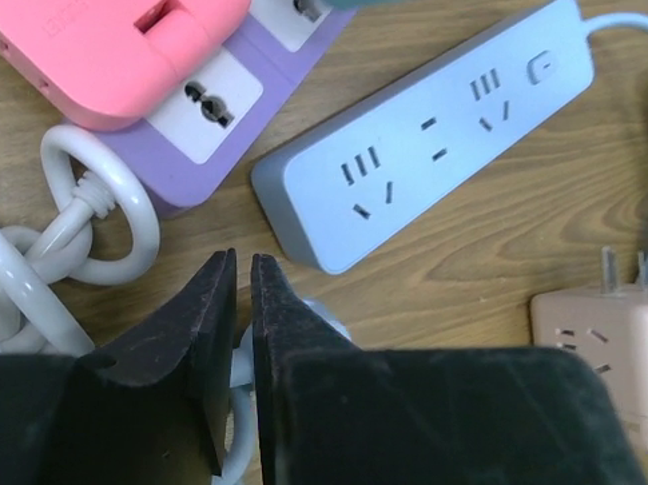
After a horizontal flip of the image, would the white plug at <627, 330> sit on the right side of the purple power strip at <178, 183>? No
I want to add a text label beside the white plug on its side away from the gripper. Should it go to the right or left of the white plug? Right
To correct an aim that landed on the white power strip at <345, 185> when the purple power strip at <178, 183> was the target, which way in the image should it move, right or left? Left
